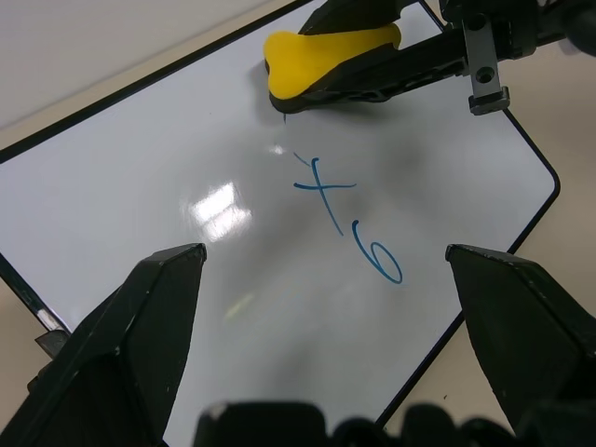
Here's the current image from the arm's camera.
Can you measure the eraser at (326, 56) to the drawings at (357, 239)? About 9.3 centimeters
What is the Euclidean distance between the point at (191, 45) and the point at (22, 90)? About 8.1 centimeters
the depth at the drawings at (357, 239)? About 19.1 centimeters
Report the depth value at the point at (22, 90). About 16.3 centimeters
